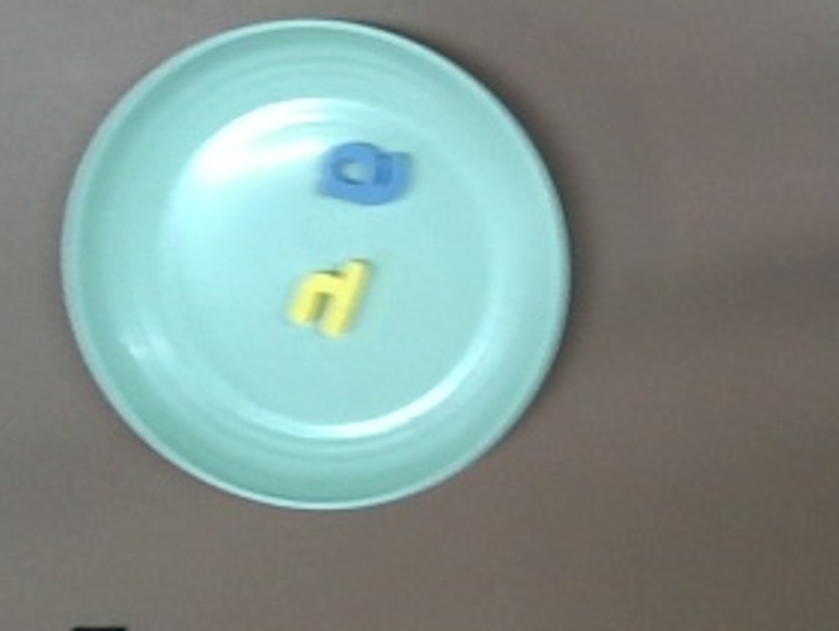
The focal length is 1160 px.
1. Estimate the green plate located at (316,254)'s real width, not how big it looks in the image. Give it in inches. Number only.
7.9
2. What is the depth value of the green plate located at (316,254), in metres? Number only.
0.482
